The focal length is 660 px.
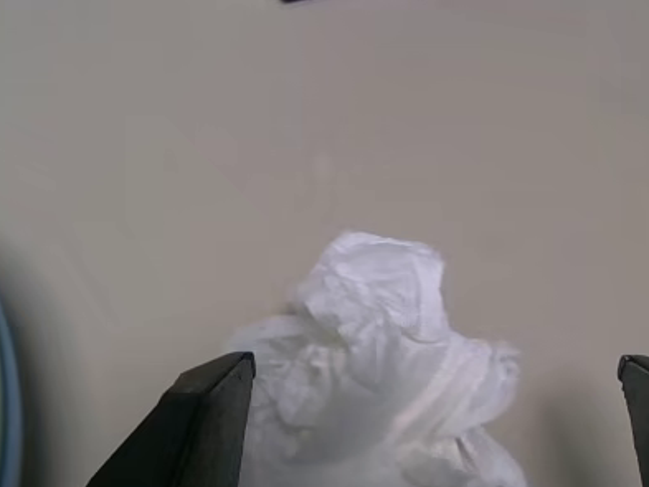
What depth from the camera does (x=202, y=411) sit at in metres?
0.093

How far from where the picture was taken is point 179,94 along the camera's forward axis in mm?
210

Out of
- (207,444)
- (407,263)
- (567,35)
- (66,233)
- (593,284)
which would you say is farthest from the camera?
(567,35)

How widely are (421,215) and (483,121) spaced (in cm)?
4.1

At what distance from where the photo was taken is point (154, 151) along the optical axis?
0.196m

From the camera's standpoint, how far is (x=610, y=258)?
0.162m

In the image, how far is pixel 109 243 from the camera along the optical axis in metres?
0.177

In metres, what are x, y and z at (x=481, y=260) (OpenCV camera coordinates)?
(0.041, 0.004, 0.165)

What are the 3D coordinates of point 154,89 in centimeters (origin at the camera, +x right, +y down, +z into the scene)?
(-5.3, -4.8, 21.3)

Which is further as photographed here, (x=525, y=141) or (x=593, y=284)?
(x=525, y=141)

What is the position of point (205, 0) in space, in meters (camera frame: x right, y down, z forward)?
(-0.041, -0.085, 0.239)

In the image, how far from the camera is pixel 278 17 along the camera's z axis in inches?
9.11

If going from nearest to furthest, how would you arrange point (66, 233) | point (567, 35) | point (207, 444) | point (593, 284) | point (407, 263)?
point (207, 444) < point (407, 263) < point (593, 284) < point (66, 233) < point (567, 35)

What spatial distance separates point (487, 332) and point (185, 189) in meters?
0.092

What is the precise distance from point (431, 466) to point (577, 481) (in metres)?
0.037

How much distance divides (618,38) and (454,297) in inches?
4.70

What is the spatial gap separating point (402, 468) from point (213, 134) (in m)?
0.120

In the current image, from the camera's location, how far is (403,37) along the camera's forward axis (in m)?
0.221

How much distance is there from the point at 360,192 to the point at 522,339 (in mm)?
61

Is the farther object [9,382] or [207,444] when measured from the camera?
[9,382]

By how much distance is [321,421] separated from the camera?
11.8cm

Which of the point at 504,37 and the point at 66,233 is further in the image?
the point at 504,37

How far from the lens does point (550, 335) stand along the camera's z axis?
0.150m
